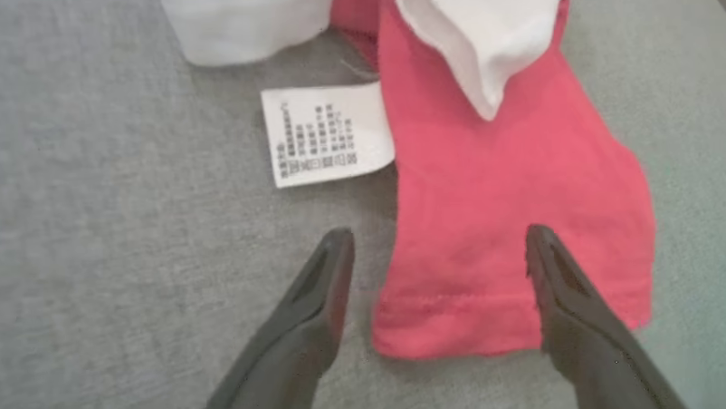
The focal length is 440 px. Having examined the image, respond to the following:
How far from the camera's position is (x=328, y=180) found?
132mm

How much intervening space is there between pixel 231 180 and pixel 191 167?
0.41 inches

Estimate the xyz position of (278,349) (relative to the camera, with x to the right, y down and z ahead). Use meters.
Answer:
(-0.013, 0.023, 0.074)

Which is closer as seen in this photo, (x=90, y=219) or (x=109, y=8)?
(x=90, y=219)

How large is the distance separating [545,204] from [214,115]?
10.6 cm

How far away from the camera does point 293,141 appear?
0.13 m

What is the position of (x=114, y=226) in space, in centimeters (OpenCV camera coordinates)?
(-5.8, 0.5, 11.4)

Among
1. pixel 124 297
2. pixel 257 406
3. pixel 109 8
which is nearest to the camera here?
pixel 257 406

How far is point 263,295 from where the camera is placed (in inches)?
4.82

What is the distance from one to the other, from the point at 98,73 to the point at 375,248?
88 millimetres

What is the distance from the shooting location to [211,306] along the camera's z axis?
0.12m

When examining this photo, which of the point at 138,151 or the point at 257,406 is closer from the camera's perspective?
the point at 257,406

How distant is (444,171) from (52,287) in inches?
3.86

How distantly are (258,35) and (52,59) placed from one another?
1.99 inches

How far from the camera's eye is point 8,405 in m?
0.10

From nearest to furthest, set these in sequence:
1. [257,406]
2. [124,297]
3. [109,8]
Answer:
1. [257,406]
2. [124,297]
3. [109,8]

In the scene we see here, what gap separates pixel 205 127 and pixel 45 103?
3.6 centimetres

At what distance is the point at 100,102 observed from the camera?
123 mm

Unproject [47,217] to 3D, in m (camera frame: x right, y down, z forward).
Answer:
(-0.070, 0.003, 0.109)

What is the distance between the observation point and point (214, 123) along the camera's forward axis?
13.3cm

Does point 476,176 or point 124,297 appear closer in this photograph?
point 124,297

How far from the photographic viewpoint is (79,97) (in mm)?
121

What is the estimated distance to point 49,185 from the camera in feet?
0.37
